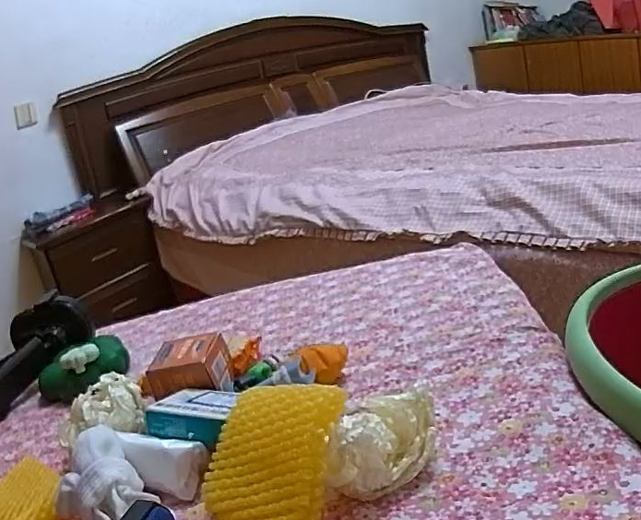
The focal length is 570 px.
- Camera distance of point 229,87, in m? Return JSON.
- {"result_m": 2.447}
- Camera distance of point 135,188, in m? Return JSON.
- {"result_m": 2.102}
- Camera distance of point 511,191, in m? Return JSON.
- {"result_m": 0.973}
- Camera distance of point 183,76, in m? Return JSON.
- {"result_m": 2.319}
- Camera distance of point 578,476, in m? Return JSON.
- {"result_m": 0.242}
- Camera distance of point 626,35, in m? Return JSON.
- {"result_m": 2.683}
